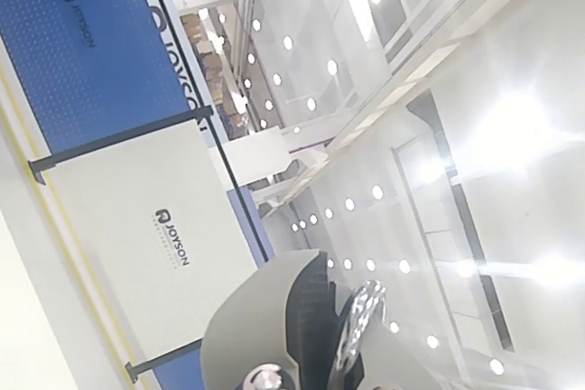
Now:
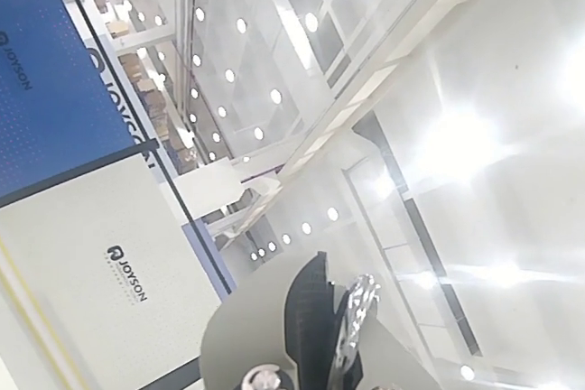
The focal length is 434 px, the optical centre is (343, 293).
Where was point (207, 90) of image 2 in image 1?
[264, 56]
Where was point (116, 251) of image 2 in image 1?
[164, 214]
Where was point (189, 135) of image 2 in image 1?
[242, 101]
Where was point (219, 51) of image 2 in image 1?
[280, 17]
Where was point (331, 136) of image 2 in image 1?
[384, 113]
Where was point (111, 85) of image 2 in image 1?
[171, 45]
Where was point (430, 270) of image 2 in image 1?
[470, 258]
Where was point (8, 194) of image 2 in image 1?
[67, 150]
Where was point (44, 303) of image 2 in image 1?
[92, 258]
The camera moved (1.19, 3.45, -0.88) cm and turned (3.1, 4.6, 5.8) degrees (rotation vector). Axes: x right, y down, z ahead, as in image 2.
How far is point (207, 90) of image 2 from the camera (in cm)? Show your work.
Match in image 1: (264, 56)
Lens distortion: small
Corrected for the turn = (264, 56) rotated by (-3.1, -4.6, -5.8) degrees = (208, 92)
Disparity in y = 92 - 90 = 2 px, too small to triangulate
Depth ≈ 714.1 cm
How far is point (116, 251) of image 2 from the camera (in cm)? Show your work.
Match in image 1: (164, 214)
Lens distortion: small
Corrected for the turn = (164, 214) rotated by (-3.1, -4.6, -5.8) degrees = (117, 256)
Disparity in y = 256 - 251 = 5 px, too small to triangulate
Depth ≈ 271.8 cm
